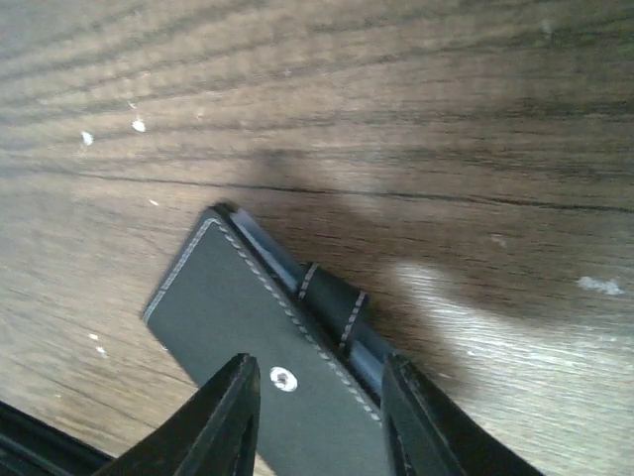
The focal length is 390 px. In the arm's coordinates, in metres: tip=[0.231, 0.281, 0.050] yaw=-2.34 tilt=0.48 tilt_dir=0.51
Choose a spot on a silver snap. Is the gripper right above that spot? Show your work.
Silver snap: pixel (282, 379)
Where the gripper would land: (344, 348)
Offset right in the image ≈ -0.019 m
Offset up in the image ≈ -0.016 m
Image right, in the arm's axes = (cos(yaw), sin(yaw)) = (cos(-2.34), sin(-2.34)) = (-0.696, -0.718)
Image up, in the arm's axes = (-sin(yaw), cos(yaw)) = (0.718, -0.696)
Move = offset right × image right + offset up × image up = -0.019 × (-0.696, -0.718) + (-0.016) × (0.718, -0.696) = (0.002, 0.025) m
Goal = tip + move = (0.231, 0.281) + (0.002, 0.025) = (0.233, 0.306) m
Length of the move = √(0.002² + 0.025²) = 0.025 m
Lined up (within 0.02 m)? 0.025 ≥ 0.02, so no
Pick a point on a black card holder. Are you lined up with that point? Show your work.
Black card holder: pixel (219, 306)
Where the gripper would land: (344, 348)
Offset right in the image ≈ -0.045 m
Offset up in the image ≈ 0.001 m
Image right, in the arm's axes = (cos(yaw), sin(yaw)) = (cos(-2.34), sin(-2.34)) = (-0.696, -0.718)
Image up, in the arm's axes = (-sin(yaw), cos(yaw)) = (0.718, -0.696)
Move = offset right × image right + offset up × image up = -0.045 × (-0.696, -0.718) + 0.001 × (0.718, -0.696) = (0.032, 0.032) m
Goal = tip + move = (0.231, 0.281) + (0.032, 0.032) = (0.263, 0.313) m
Length of the move = √(0.032² + 0.032²) = 0.045 m
Lined up (within 0.02 m)? 0.045 ≥ 0.02, so no
